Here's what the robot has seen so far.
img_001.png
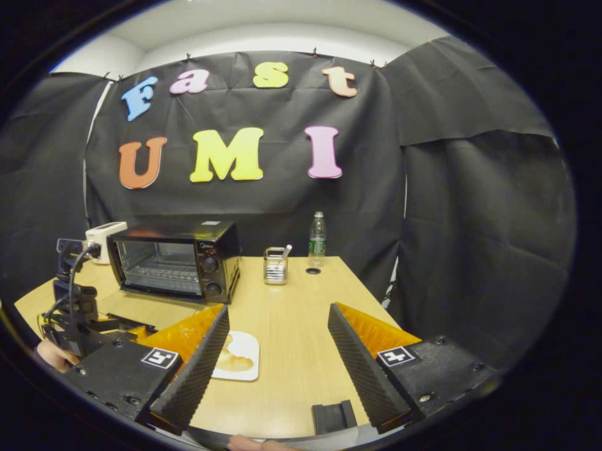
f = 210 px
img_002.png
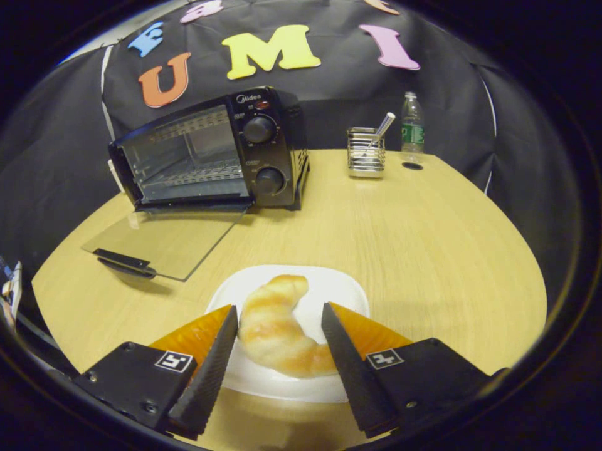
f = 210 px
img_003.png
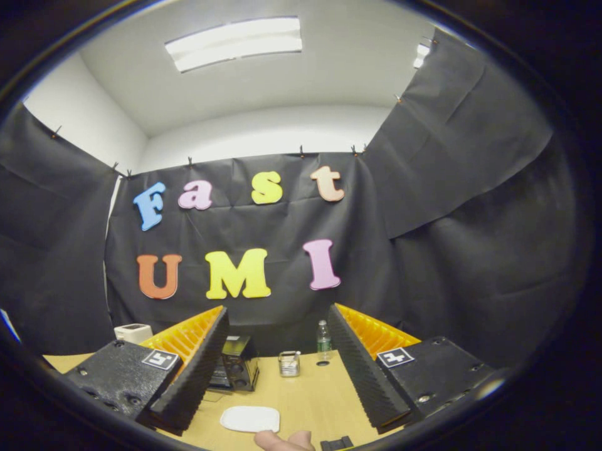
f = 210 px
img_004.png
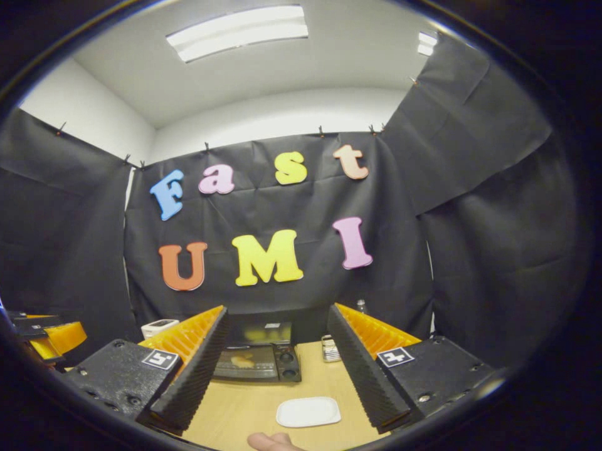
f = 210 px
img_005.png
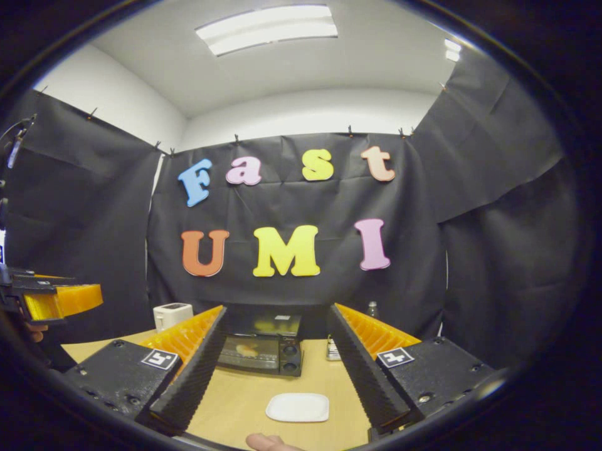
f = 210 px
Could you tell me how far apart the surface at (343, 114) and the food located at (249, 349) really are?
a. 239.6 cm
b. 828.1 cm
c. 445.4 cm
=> a
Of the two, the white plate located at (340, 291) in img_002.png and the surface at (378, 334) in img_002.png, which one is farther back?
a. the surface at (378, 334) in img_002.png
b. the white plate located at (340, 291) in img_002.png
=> b
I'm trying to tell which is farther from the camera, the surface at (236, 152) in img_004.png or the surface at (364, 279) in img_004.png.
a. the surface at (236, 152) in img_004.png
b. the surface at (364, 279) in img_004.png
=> a
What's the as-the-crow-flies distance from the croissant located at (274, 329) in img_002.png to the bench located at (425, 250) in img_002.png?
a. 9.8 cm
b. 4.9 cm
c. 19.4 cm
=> c
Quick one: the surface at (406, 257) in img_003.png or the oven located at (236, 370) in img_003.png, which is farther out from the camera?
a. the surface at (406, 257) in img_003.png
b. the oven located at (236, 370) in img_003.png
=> a
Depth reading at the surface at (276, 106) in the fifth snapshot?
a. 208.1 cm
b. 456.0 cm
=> a
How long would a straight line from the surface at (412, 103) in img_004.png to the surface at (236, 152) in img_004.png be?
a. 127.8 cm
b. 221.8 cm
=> a
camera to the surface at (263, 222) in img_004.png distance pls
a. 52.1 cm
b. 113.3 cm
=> b
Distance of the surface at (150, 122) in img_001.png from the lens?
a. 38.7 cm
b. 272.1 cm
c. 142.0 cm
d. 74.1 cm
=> d
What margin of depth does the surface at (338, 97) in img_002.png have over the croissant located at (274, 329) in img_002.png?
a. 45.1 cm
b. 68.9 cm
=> a
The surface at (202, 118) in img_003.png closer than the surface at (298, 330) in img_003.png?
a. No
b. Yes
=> a
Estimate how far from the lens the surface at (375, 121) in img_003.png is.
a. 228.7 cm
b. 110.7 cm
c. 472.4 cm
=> a
